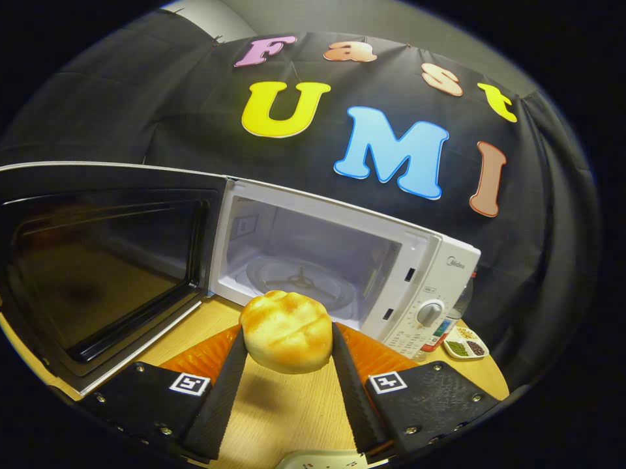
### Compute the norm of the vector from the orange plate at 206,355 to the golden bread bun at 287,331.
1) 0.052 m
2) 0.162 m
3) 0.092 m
1

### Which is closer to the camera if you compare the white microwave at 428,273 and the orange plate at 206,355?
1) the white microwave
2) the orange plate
2

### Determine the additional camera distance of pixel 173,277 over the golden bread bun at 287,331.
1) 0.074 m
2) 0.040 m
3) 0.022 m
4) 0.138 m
4

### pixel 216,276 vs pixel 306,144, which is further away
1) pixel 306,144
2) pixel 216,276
1

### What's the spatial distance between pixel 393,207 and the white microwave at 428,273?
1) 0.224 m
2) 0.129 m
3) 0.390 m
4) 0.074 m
3

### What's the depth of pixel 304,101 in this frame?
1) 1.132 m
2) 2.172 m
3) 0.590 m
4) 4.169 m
3

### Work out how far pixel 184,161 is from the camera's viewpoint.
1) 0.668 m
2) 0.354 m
1

